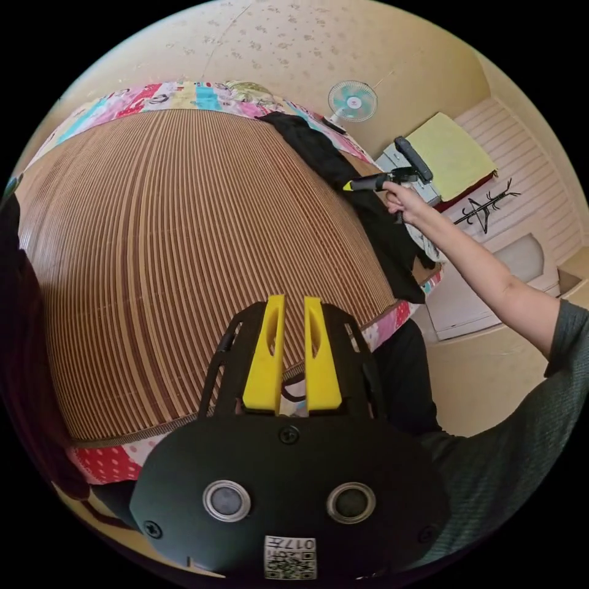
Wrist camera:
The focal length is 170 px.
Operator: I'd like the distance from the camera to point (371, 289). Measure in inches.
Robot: 14.6 inches.
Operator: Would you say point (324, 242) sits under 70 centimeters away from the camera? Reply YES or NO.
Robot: YES.
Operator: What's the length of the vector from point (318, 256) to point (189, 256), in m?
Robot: 0.222 meters.
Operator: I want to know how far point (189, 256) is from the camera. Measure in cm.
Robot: 19.6 centimeters.
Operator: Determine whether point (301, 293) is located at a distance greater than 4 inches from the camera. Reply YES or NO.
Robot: YES.
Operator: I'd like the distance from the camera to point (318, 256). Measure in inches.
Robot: 12.6 inches.
